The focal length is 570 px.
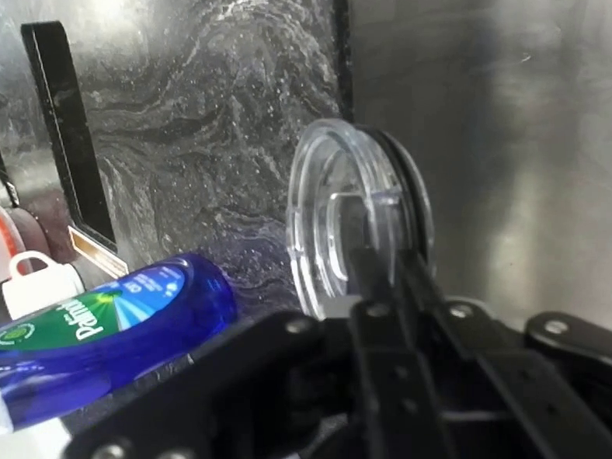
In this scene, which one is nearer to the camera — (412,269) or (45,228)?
(412,269)

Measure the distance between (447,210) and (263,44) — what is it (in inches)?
6.39

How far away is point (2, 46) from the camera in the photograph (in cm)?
71.9

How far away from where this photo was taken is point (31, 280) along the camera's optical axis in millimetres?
781

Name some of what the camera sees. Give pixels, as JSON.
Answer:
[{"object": "lid", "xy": [327, 162]}]

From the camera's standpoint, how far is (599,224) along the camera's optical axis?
0.36 m

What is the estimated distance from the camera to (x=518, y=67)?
0.35 meters

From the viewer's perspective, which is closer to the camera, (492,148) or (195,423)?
(195,423)

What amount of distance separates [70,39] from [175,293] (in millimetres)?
283

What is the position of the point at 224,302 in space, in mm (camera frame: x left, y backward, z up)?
(65, -447, -57)

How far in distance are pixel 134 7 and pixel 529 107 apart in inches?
11.22

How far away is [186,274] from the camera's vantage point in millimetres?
446

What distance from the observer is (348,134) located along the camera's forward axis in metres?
0.21

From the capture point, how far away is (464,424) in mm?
95

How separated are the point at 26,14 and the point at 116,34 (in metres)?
0.22

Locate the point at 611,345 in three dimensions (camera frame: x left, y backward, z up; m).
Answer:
(-0.061, -0.117, -0.023)

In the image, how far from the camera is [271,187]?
35.9cm

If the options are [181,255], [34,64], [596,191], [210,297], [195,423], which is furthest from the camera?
[34,64]
